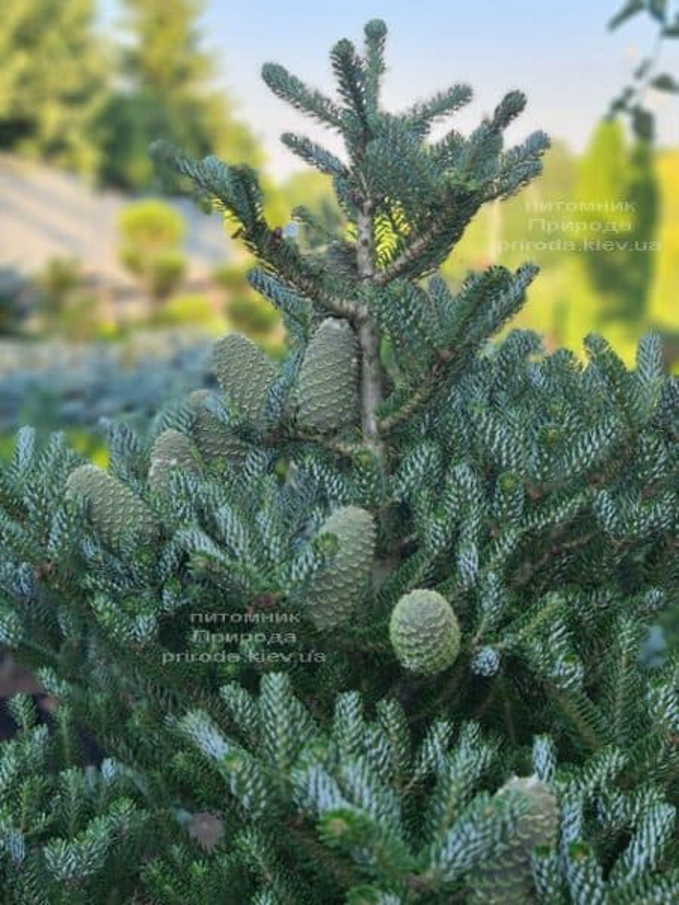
Relative to the camera, the green pine cone near column 519, row 848 sits at a depth of 76.4 cm.
Relative to the camera, the spot at pixel column 338, row 595 sits at a depth of 86.7 cm.
Relative to the camera, the spot at pixel column 534, row 162 sits at a depth of 95.5 cm.
Relative to the camera, the spot at pixel column 261, row 561 sits at a depth of 84.7 cm.
Relative to the camera, the spot at pixel column 569, row 459 sits at a depth of 90.7 cm.
The straight-line distance between the spot at pixel column 569, row 459 and the green pine cone near column 519, row 848 is 23.4 cm.
